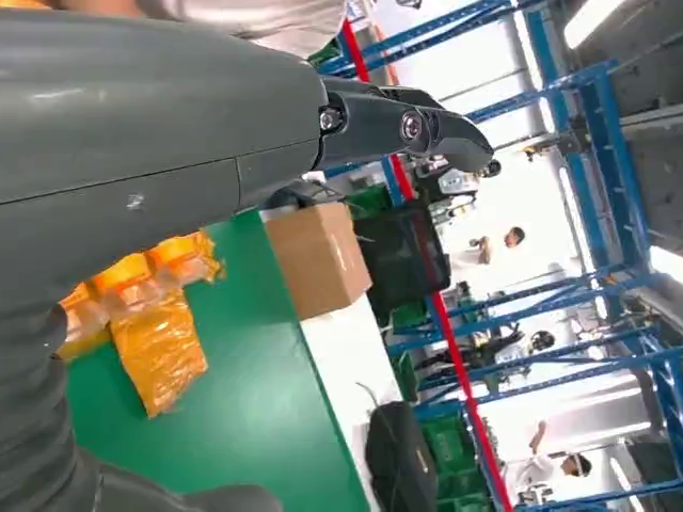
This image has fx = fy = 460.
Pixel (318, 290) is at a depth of 84.7 centimetres.
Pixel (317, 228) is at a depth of 83.7 centimetres.
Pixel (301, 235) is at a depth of 84.1 centimetres.
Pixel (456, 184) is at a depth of 354.2 centimetres.
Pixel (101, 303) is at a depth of 43.1 centimetres.
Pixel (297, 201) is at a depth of 94.4 centimetres.
